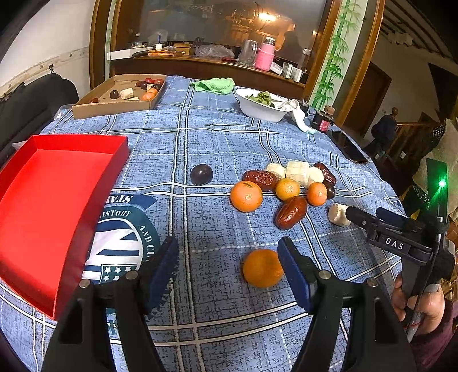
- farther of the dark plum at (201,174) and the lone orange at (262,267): dark plum
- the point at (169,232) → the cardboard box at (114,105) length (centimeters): 30.7
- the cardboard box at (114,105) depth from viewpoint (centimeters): 27.8
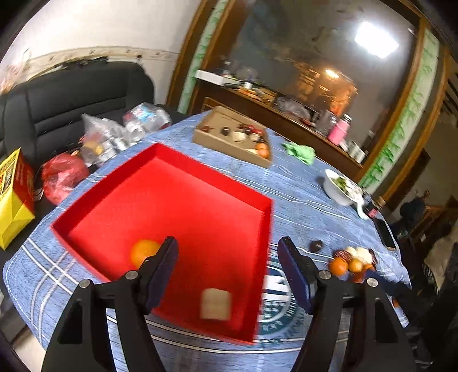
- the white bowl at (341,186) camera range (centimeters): 45.7
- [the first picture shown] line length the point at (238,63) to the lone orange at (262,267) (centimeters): 95.8
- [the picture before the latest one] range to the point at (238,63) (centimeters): 74.1
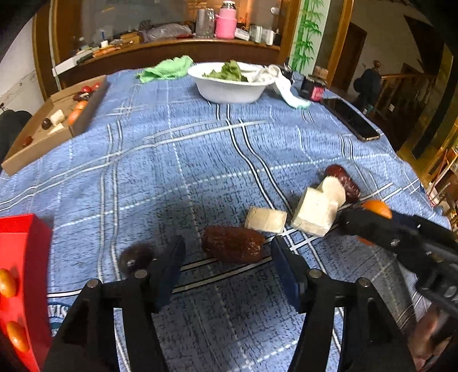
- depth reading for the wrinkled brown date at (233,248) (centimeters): 11.1
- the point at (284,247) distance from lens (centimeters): 9.8
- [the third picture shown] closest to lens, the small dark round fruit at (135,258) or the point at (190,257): small dark round fruit at (135,258)
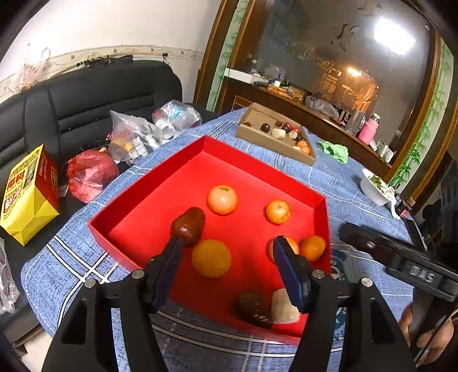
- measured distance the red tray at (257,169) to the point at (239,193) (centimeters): 6.2
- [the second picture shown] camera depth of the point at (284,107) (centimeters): 101.4
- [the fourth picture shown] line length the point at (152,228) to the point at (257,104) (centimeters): 59.7
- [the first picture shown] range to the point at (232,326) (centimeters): 11.4
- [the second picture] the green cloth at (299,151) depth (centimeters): 62.2
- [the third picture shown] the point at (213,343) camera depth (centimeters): 8.5
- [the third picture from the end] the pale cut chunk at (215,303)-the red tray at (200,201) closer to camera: pale cut chunk
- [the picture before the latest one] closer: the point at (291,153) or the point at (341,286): point at (341,286)
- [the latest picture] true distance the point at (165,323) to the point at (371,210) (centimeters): 50.7
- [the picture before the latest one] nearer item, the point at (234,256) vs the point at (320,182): point at (234,256)
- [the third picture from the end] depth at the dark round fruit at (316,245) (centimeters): 27.8
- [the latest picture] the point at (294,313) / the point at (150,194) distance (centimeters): 20.1
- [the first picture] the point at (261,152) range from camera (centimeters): 29.3
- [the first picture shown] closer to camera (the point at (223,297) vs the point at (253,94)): point at (223,297)
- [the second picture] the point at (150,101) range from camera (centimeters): 106.8
